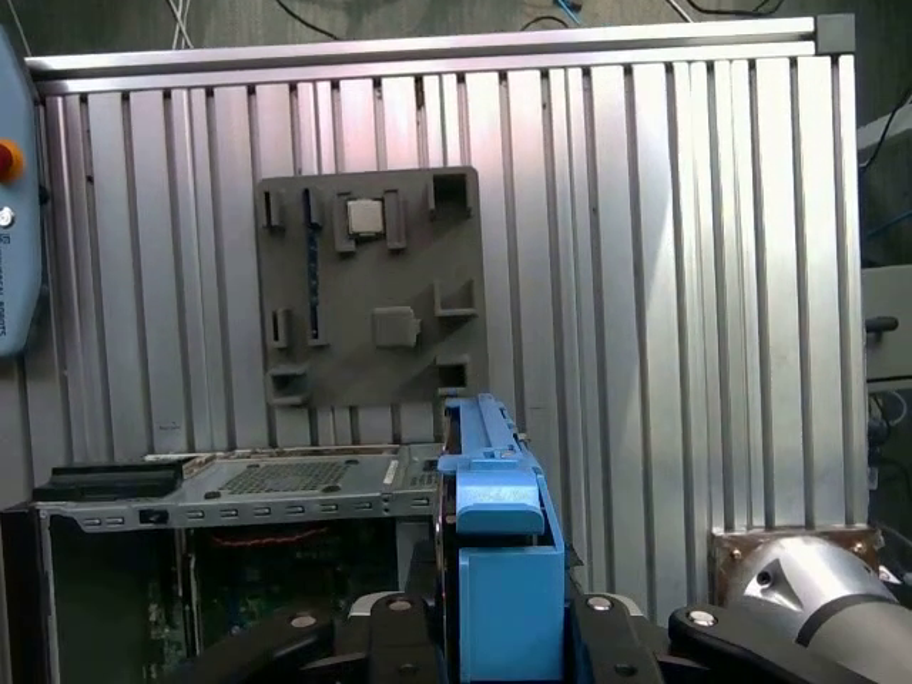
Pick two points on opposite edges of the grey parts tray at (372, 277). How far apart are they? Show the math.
Real span ≈ 21.7 cm
Opposite edges: (365, 173), (378, 403)
Span in pixels = √((378 - 365)² + (403 - 173)²) = 230 px
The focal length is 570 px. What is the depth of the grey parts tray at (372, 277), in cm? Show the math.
Depth = focal length × real span / span in pixels = 570 × 21.7 / 230 = 53.8 cm
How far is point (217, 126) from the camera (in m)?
0.54
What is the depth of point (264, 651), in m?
0.10
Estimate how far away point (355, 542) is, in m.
0.53
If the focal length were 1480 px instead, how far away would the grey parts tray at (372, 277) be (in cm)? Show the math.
Depth = focal length × real span / span in pixels = 1480 × 21.7 / 230 = 139.6 cm
